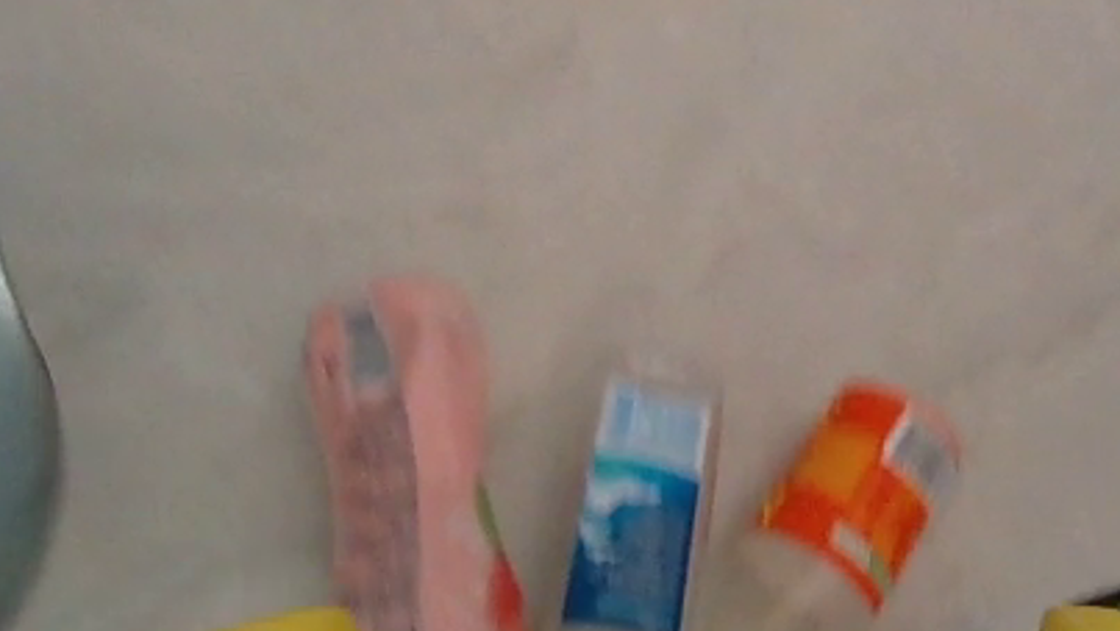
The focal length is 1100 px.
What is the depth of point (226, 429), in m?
0.408
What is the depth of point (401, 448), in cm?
36.1
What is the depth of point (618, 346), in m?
0.472
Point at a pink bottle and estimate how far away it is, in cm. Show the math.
Location: (404, 532)
Edges: (335, 549), (489, 529)
Span in pixels = sqrt((489 - 335)^2 + (549 - 529)^2) = 155 px
Physical span: about 5.0 cm
Depth = focal length * physical span / span in pixels = 1100 * 5.0 / 155 = 35.5 cm
